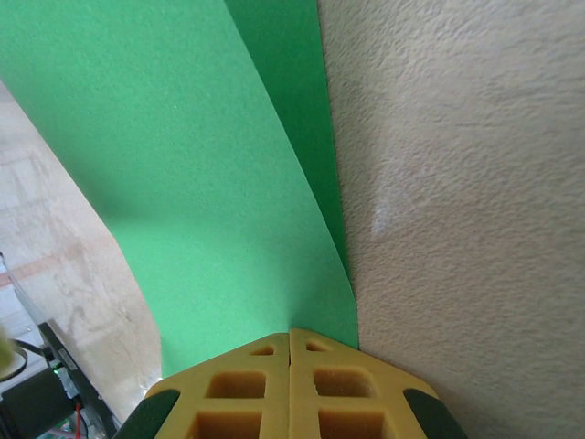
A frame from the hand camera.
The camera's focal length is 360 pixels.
1. Depth reading at the spot at pixel (153, 133), in inches? Tell me briefly.
Maybe 3.7 inches.
2. Between the spot at pixel (374, 347) and the spot at pixel (24, 209), which is nearer the lens? Answer in a sentence.
The spot at pixel (374, 347) is in front.
3. Looking at this photo, what's the depth of the spot at pixel (146, 387), in inches? Answer in a sentence.
That's 8.7 inches.
